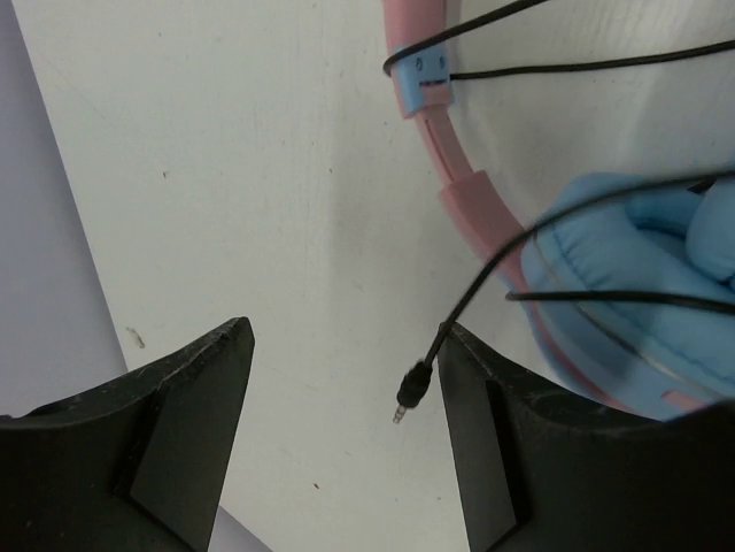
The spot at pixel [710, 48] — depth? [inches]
Its depth is about 5.2 in.

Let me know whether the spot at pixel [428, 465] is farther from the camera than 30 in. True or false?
false

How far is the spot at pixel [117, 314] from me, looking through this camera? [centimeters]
53.5 cm.

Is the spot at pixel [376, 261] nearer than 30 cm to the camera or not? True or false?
true

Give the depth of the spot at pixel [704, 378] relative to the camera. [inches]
4.0 in from the camera.

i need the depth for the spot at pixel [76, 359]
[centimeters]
About 54.5 cm from the camera.

